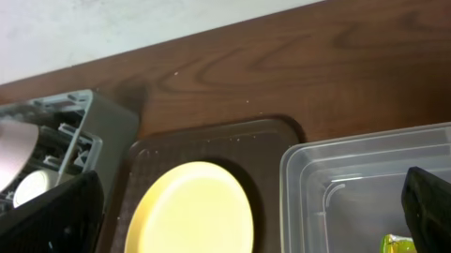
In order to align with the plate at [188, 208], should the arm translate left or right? left
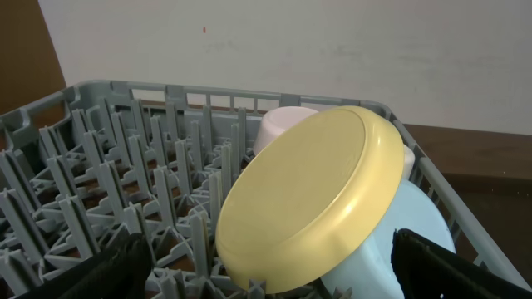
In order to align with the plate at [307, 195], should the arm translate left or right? right
